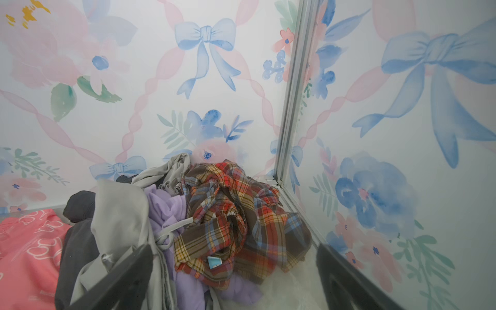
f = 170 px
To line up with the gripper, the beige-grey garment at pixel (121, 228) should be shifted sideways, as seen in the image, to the right.
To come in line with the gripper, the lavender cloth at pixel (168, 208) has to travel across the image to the right.
